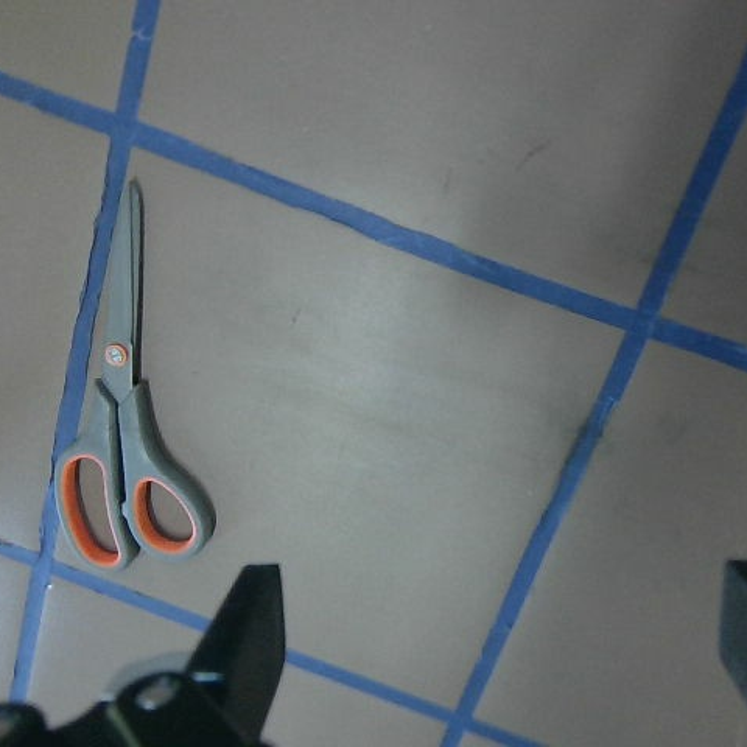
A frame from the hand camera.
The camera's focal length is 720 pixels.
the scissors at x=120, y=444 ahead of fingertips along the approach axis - 20.0 centimetres
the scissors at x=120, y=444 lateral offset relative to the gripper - Left 17.3 centimetres
